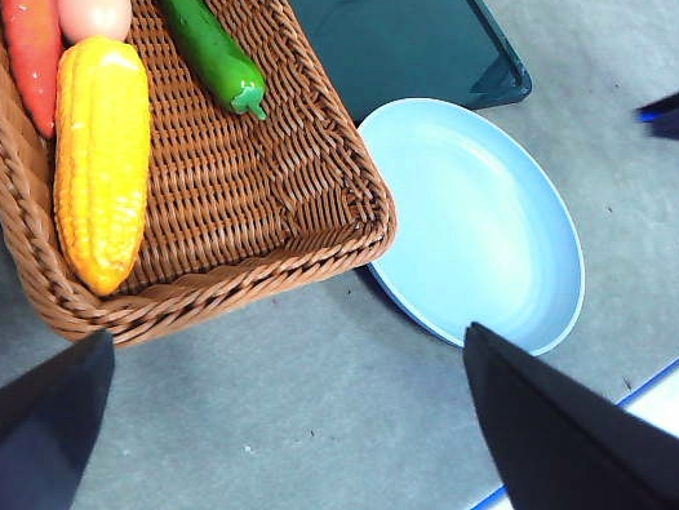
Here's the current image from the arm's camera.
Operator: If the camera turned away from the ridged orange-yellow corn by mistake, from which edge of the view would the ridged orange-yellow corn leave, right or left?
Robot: left
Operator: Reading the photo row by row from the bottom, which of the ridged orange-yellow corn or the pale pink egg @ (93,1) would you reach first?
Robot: the ridged orange-yellow corn
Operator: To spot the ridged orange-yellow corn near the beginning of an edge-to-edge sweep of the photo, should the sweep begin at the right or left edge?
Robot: left
